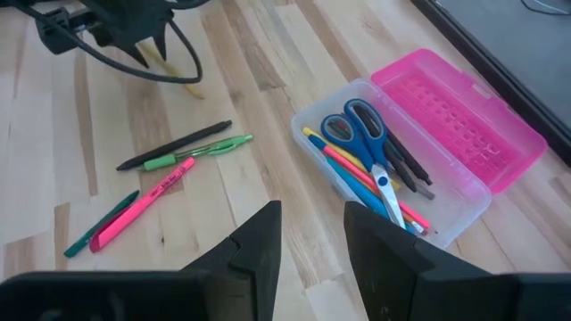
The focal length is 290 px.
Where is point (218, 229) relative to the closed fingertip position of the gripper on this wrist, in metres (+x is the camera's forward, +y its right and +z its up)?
(0.203, -0.084, -0.054)

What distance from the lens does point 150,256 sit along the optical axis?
292 mm

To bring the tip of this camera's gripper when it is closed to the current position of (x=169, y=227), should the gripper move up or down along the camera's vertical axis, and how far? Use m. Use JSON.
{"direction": "down", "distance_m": 0.051}

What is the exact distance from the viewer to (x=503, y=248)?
1.081 feet

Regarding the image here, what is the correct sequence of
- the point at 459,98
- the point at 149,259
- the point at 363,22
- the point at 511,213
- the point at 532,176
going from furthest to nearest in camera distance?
1. the point at 363,22
2. the point at 459,98
3. the point at 532,176
4. the point at 511,213
5. the point at 149,259

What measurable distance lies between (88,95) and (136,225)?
20.5 cm

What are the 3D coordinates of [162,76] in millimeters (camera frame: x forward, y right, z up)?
(391, -168, 117)

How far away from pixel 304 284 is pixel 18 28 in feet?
1.832

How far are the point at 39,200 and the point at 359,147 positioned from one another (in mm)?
363

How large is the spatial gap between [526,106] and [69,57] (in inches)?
26.64

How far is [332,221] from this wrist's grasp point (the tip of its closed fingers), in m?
0.228

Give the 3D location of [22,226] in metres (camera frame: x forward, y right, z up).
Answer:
(0.296, -0.272, -0.066)

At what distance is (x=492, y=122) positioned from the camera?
0.406 metres

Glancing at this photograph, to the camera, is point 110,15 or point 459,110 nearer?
point 110,15

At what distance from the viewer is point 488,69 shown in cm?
46.3

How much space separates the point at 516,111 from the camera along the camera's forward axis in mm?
437

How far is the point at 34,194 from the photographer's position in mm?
313

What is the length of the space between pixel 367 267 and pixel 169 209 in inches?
11.01

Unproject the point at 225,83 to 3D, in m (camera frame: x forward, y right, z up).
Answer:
(0.416, -0.088, 0.114)

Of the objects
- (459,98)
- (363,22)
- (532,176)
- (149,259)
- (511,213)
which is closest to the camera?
(149,259)

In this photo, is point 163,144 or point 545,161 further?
point 545,161

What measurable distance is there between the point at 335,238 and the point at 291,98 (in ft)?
0.668

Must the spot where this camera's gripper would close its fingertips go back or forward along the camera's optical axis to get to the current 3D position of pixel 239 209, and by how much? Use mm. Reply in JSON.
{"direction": "forward", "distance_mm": 215}

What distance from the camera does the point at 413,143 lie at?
1.198ft

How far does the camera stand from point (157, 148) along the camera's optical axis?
349 mm

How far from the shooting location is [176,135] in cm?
36.5

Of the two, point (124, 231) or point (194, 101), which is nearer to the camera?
point (124, 231)
